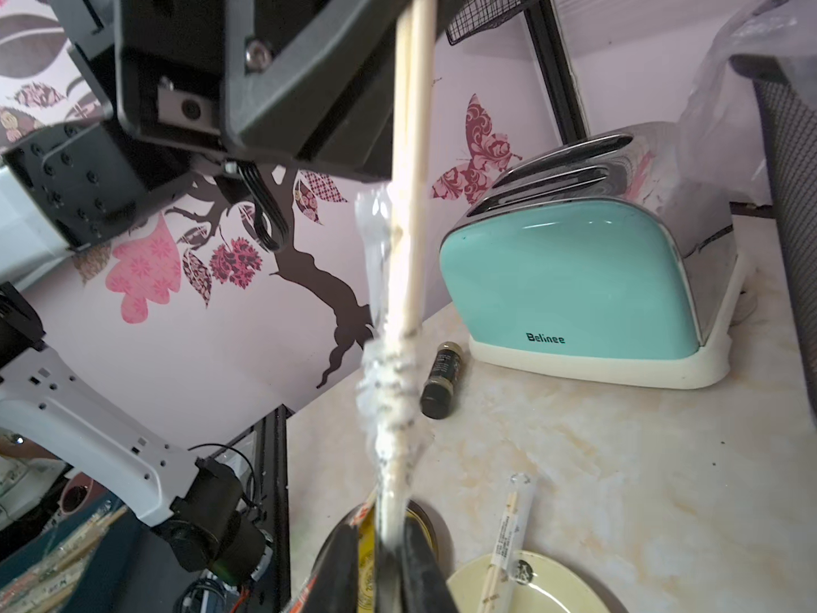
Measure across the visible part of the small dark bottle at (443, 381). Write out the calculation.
Real size ≈ 11.1 cm
Endpoints: (433, 418), (454, 343)
Size in the image = √((454 − 433)² + (418 − 343)²) = 78 px
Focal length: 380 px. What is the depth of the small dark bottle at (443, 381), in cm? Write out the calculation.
Depth = focal length × real size ÷ size in the image = 380 × 11.1 ÷ 78 = 54.1 cm
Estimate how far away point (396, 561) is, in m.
0.081
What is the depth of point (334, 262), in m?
0.704
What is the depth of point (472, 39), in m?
0.632
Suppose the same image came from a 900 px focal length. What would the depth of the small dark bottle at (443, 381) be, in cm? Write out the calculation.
Depth = focal length × real size ÷ size in the image = 900 × 11.1 ÷ 78 = 128.1 cm
